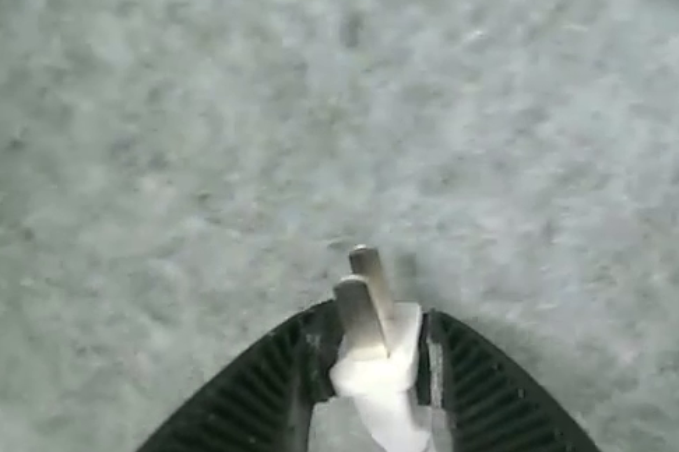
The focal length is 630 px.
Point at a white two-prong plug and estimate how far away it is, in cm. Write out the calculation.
Pixel: (382, 387)
Edges: (334, 388), (417, 376)
Span in the image = √((417 - 334)² + (388 - 376)²) = 84 px
Real span ≈ 1.5 cm
Distance = focal length × real span / span in the image = 630 × 1.5 / 84 = 11.2 cm
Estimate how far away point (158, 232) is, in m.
0.145
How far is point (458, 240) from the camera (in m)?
0.129
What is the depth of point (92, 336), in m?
0.163
